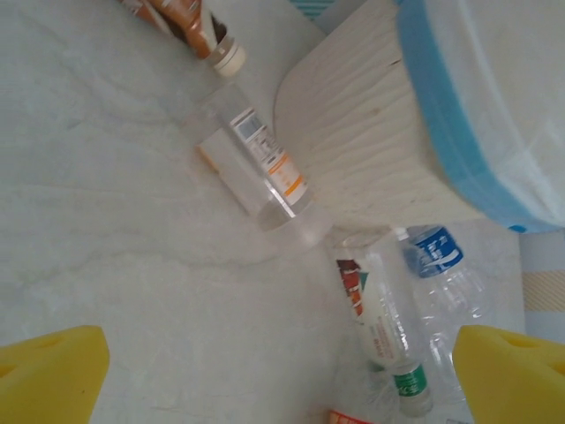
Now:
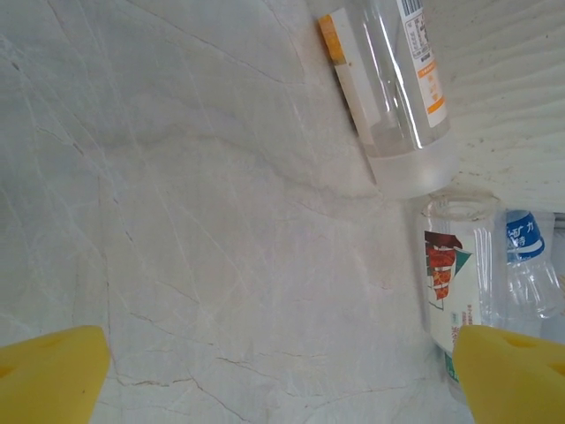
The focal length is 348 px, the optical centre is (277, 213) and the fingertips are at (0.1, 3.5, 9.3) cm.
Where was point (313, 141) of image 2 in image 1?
[211, 231]
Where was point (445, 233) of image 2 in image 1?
[347, 259]
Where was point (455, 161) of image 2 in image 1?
[330, 215]
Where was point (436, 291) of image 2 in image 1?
[355, 309]
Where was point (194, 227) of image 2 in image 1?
[118, 317]
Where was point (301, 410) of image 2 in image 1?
out of view
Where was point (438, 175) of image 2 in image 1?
[315, 232]
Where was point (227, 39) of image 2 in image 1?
[125, 183]
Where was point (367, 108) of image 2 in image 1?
[248, 198]
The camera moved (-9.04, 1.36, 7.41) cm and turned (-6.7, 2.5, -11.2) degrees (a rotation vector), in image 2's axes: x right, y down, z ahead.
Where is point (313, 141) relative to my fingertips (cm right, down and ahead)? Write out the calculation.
Match in image 1: (211, 231)
Lens distortion: small
With the camera's turn undone = (211, 231) rotated by (6.7, -2.5, 11.2) degrees = (197, 176)
Disparity in x = 197 - 313 = -116 px
Pixels from centre = 197 - 277 = -80 px
Depth = (focal length × move right - pixels from centre × move ahead) / disparity = (348 × (-9.04) - (-80) × 7.41) / (-116) = (-3145.92 - (-592.8)) / (-116) = -2553.12 / (-116) = 22.0 cm
Right of the camera = (x - centre x) × depth / focal length = (313 - 277) × 22.0 / 348 = 2.3 cm
Down from the camera = (y - centre y) × depth / focal length = (141 - 213) × 22.0 / 348 = -4.6 cm
Offset = (right, down, depth) - fingertips = (2.3, -4.6, 22.0) - (0.1, 3.5, 9.3) = (2.2, -8.1, 12.7) cm
Between the fingers? no
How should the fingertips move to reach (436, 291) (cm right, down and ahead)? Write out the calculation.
Match in image 1: (355, 309)
Lens distortion: small
With the camera's turn undone = (355, 309) rotated by (6.7, -2.5, 11.2) degrees = (322, 277)
Disparity in x = 322 - 436 = -114 px
Pixels from centre = 322 - 277 = 45 px
Depth = (focal length × move right - pixels from centre × move ahead) / disparity = (348 × (-9.04) - 45 × 7.41) / (-114) = (-3145.92 - 333.45) / (-114) = -3479.37 / (-114) = 30.5 cm
Right of the camera ≈ 14.1 cm
Down from the camera ≈ 7.0 cm
Offset = (right, down, depth) - fingertips = (14.1, 7.0, 30.5) - (0.1, 3.5, 9.3) = (14.0, 3.5, 21.2) cm
Between the fingers? no
